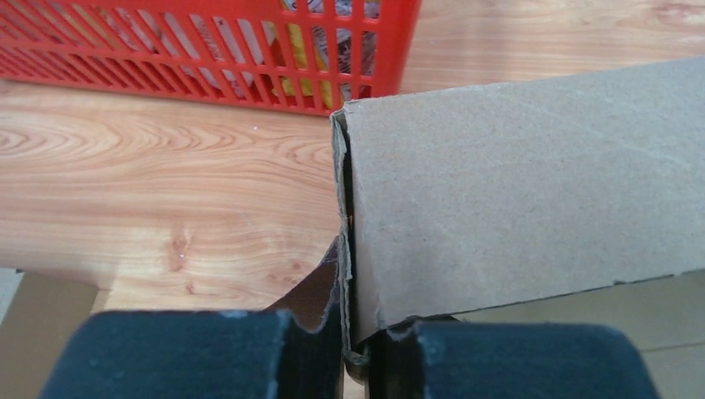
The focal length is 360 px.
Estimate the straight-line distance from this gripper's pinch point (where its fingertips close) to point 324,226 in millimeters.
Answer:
124

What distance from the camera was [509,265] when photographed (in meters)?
0.08

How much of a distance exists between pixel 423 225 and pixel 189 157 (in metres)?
0.27

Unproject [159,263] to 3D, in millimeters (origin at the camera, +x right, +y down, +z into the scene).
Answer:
(-149, 45, 265)

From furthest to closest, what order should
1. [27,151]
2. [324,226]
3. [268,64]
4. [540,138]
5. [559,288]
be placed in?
[27,151] > [324,226] > [268,64] > [540,138] > [559,288]

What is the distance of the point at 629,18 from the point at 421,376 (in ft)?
1.45

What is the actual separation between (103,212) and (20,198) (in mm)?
75

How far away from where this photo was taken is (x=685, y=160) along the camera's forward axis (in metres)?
0.09

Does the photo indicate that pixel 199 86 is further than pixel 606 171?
Yes

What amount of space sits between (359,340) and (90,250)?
28.2cm

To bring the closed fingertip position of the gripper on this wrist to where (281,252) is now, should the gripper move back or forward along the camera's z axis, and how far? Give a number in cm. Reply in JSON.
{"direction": "forward", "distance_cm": 11.6}

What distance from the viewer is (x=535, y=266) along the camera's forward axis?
0.253 feet

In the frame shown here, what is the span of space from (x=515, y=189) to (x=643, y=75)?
0.06 m

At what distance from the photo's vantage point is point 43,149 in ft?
1.01

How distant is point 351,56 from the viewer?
0.732 feet

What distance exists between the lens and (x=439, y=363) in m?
0.03

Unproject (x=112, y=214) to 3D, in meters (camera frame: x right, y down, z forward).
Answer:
(-0.195, 0.009, 0.282)

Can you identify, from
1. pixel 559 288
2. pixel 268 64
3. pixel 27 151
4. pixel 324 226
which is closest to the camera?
pixel 559 288

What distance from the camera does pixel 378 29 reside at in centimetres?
19.4

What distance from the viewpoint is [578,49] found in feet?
1.07

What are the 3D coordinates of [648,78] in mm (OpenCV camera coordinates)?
(87, -37, 107)

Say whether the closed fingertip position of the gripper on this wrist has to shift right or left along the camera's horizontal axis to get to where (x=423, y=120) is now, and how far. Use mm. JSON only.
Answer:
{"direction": "right", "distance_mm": 19}

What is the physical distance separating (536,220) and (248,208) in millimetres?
234

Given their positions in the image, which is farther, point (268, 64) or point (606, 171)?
point (268, 64)

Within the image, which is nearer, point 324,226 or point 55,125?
point 324,226

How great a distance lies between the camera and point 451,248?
8.0 cm

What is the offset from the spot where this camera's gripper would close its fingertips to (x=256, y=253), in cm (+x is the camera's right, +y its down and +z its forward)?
(-7.4, 2.0, 11.6)
